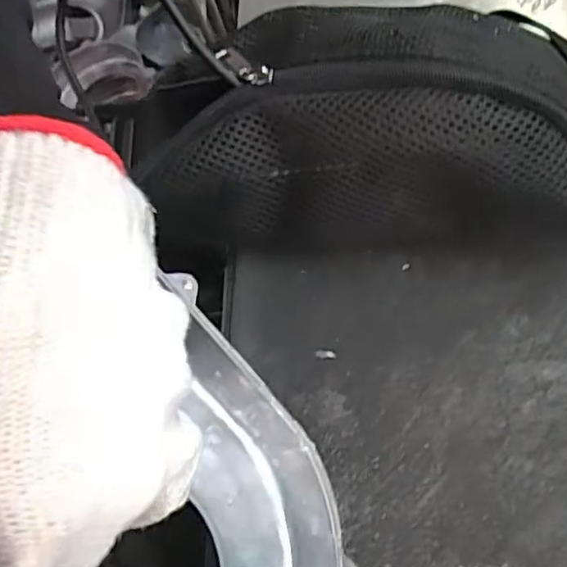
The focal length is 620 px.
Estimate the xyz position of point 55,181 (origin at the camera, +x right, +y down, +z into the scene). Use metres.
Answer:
(-0.060, -0.028, 0.180)

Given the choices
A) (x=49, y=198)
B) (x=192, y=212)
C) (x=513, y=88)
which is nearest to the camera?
(x=49, y=198)

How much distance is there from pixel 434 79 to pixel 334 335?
0.436 feet

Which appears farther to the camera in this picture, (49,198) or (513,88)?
(513,88)

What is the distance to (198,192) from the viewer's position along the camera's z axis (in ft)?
1.016

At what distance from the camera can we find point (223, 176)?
0.306 m

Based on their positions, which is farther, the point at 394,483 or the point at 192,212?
the point at 192,212

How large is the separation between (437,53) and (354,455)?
18.7 centimetres

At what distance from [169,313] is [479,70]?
0.551 ft

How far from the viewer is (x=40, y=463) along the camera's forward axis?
158mm

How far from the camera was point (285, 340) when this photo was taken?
0.317m

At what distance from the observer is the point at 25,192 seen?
176 mm

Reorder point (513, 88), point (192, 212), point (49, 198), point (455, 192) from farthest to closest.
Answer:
point (192, 212) > point (455, 192) > point (513, 88) > point (49, 198)

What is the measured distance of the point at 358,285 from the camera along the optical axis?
1.078ft

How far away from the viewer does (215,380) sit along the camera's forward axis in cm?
27.1

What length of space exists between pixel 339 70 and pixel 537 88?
3.53 inches

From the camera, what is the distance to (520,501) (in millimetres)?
262

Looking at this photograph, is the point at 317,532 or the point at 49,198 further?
the point at 317,532

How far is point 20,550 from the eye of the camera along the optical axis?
0.158 metres

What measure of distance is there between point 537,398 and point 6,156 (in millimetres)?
237

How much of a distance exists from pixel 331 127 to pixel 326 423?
0.454ft

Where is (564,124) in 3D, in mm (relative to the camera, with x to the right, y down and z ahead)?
(127, -72, 262)

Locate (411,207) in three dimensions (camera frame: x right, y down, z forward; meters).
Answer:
(0.063, -0.037, 0.294)
